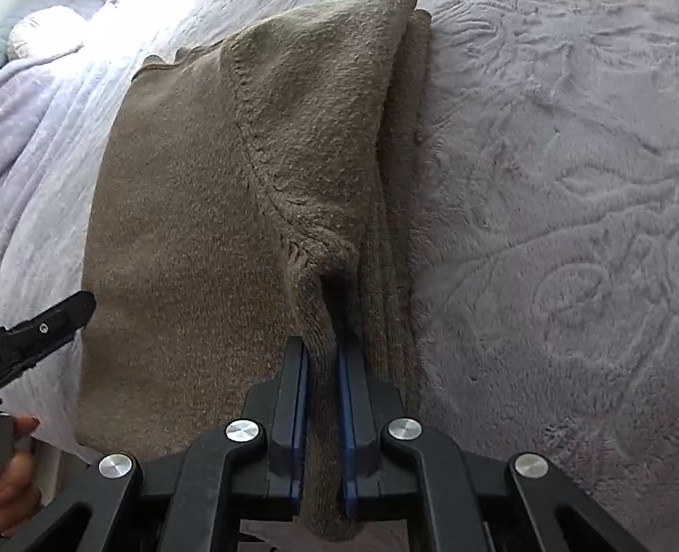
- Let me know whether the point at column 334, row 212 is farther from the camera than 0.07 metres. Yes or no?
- Yes.
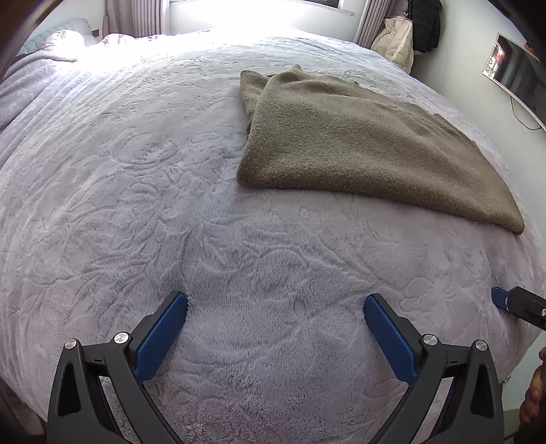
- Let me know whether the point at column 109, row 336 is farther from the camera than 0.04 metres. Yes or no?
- Yes.
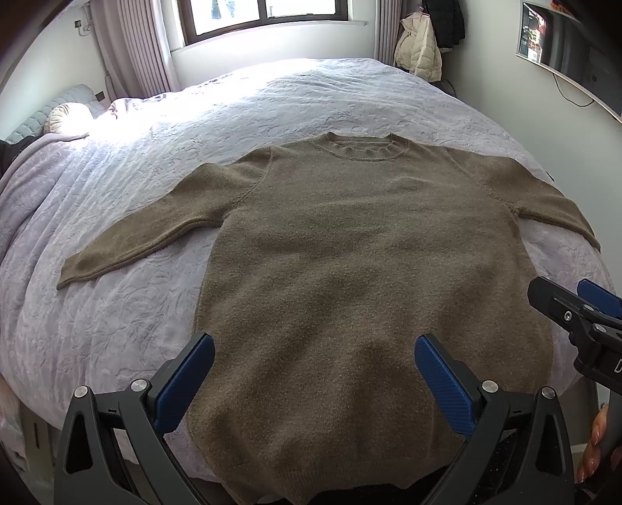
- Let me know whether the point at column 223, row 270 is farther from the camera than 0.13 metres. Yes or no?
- Yes.
